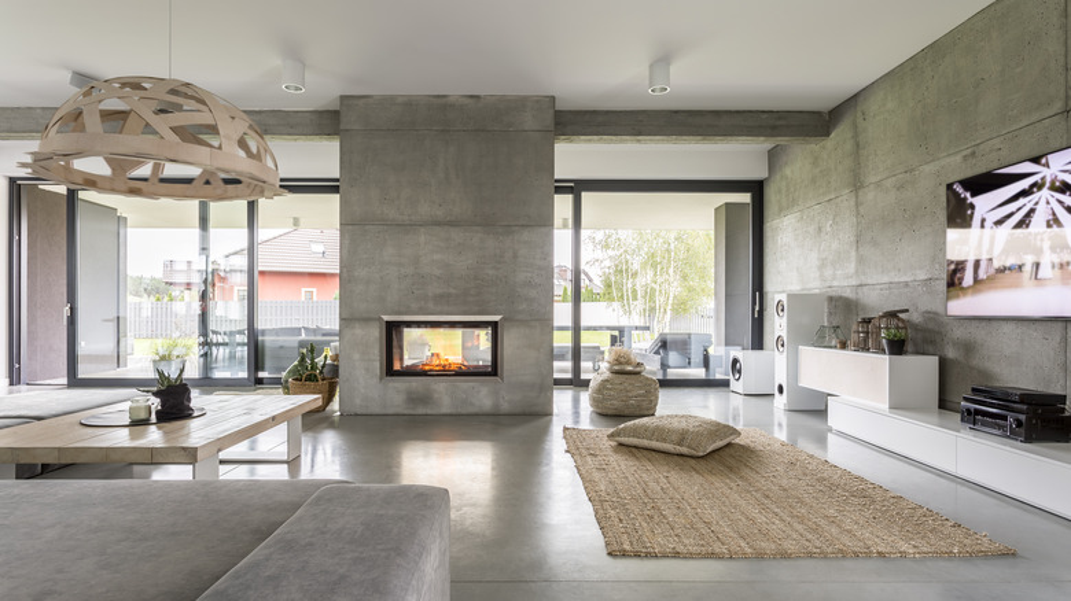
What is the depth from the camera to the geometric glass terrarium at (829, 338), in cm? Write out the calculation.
Opposite edges: (812, 340), (845, 340)
Actual size parallel to the image plane ≈ 31.8 cm
Size in pixels = 845 - 812 = 33 px
Focal length ≈ 570 px
Distance from the camera = focal length × actual size / size in pixels = 570 × 31.8 / 33 = 549.3 cm
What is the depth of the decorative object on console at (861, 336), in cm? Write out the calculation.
Opposite edges: (863, 316), (859, 351)
Actual size parallel to the image plane ≈ 28.3 cm
Size in pixels = √((863 - 859)² + (351 - 316)²) = 35 px
Distance from the camera = focal length × actual size / size in pixels = 570 × 28.3 / 35 = 460.9 cm
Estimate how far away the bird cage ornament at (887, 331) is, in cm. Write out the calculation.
Opposite edges: (889, 310), (889, 354)
Actual size parallel to the image plane ≈ 33.5 cm
Size in pixels = 354 - 310 = 44 px
Distance from the camera = focal length × actual size / size in pixels = 570 × 33.5 / 44 = 434.0 cm
